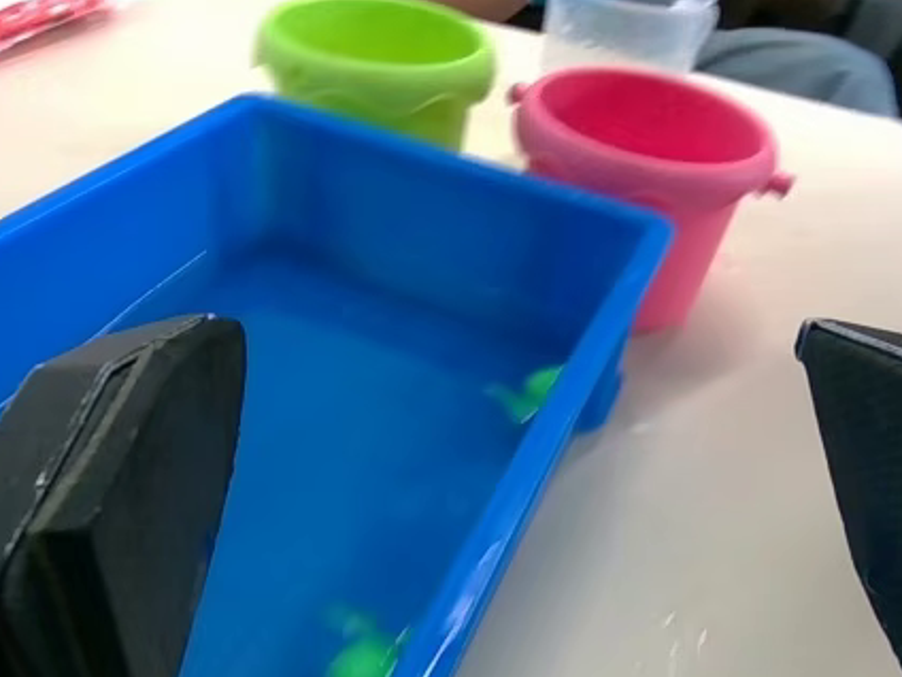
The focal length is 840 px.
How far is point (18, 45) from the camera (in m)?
0.565
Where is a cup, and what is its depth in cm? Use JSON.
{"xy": [628, 15], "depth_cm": 43.1}
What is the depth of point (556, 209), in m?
0.316
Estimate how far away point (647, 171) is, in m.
0.316
